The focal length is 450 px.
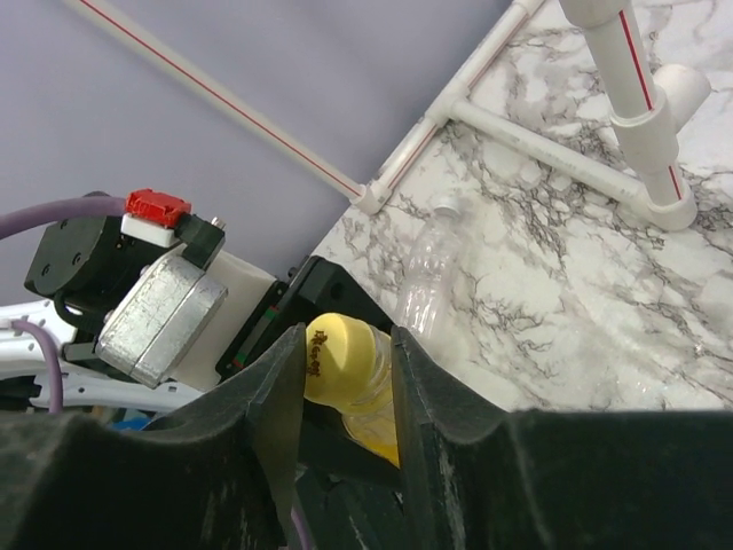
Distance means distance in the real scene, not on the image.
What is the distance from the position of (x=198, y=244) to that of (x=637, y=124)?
0.922 ft

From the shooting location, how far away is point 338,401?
5.54 inches

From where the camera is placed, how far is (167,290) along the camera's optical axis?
172 mm

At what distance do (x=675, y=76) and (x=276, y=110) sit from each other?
0.509 m

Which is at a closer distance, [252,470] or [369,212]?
[252,470]

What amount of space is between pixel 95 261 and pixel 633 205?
1.447 ft

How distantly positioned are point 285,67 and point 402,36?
19.0 cm

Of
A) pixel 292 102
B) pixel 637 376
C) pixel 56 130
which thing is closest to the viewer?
pixel 637 376

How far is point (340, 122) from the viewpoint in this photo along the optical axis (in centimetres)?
71.4

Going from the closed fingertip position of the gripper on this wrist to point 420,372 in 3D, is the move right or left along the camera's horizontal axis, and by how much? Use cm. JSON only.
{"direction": "right", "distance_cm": 1.7}

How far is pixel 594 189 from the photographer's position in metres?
0.481

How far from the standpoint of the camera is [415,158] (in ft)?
2.248

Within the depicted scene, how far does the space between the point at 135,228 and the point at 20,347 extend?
0.789 ft

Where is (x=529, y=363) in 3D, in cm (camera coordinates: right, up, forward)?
(16.3, -8.8, 45.9)

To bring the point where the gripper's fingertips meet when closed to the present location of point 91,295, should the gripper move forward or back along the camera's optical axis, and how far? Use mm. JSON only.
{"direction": "forward", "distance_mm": 63}

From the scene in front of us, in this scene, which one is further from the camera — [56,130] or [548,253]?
[56,130]

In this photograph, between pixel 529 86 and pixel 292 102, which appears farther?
pixel 292 102

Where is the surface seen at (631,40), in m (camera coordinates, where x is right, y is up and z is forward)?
(0.143, 0.130, 0.242)

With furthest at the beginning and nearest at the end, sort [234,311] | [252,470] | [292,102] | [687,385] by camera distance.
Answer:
1. [292,102]
2. [687,385]
3. [234,311]
4. [252,470]

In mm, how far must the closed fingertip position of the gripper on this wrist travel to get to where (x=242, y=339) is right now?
75

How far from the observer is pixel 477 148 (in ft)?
2.026

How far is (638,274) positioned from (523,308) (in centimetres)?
11.4

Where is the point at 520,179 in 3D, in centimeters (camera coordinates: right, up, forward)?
(18.5, 12.2, 55.1)

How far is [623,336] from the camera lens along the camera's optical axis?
0.409m

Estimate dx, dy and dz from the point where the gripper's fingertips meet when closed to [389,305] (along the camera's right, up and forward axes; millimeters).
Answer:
(33, -18, 470)

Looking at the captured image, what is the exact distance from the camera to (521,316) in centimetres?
48.4

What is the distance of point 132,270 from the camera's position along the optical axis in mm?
217
